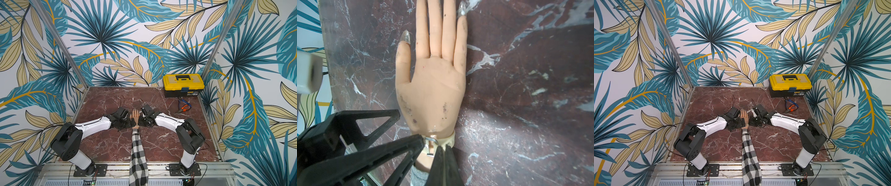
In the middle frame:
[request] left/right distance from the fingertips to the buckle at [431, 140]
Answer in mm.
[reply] left: 13 millimetres
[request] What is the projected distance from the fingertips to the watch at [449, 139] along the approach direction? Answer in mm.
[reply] about 22 millimetres
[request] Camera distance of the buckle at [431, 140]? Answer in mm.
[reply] about 115 millimetres
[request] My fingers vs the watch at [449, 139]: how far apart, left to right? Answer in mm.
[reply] right: 7 millimetres
